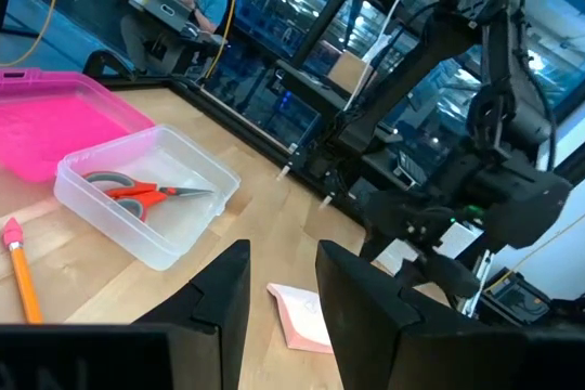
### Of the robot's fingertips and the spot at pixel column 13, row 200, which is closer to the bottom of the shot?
The robot's fingertips

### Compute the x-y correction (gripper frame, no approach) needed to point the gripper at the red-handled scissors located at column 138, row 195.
Left: 13.1 cm, then down: 6.9 cm

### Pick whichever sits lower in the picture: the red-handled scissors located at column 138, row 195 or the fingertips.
The fingertips

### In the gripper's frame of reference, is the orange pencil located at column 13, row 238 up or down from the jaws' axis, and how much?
Down: 6.2 cm

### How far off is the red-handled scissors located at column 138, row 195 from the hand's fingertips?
29.4 cm

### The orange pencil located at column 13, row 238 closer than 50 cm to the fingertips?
Yes

